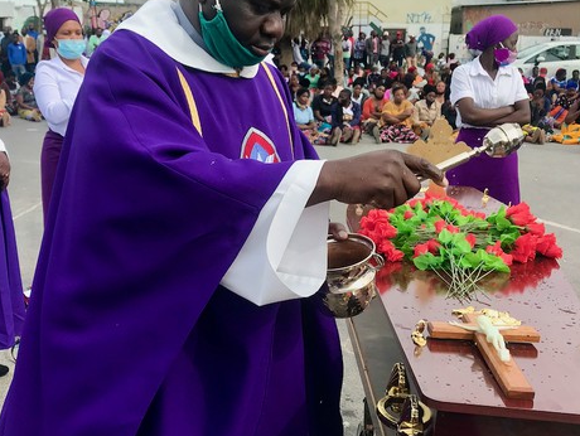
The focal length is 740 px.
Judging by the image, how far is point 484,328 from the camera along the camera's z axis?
86.4 inches

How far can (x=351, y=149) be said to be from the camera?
13.7 meters

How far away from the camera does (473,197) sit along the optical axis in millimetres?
4246

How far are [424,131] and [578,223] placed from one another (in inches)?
175

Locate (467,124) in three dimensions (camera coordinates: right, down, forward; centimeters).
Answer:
(130, -69, 561)

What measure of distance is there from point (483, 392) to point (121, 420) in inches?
37.2

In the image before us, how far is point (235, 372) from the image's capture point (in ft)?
5.65

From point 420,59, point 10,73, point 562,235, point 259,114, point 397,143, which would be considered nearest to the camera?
point 259,114

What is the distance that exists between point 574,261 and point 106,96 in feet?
19.4

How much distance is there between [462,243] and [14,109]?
51.6 feet

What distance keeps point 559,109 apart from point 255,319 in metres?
15.2

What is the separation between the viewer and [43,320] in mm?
1623

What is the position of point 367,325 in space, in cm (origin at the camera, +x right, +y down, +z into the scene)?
(33, 46, 315)

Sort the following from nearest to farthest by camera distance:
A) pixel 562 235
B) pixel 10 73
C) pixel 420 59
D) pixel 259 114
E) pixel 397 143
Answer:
pixel 259 114
pixel 562 235
pixel 397 143
pixel 10 73
pixel 420 59

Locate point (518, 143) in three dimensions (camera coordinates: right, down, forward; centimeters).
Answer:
(83, -27, 277)

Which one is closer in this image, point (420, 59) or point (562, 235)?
point (562, 235)

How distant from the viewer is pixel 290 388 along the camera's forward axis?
77.6 inches

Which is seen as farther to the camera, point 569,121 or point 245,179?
point 569,121

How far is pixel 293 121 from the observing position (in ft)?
7.14

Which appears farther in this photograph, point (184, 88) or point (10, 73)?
point (10, 73)

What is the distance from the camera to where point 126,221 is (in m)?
1.55

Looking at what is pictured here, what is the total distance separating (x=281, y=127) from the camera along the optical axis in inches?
80.6

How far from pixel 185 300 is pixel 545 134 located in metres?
14.4
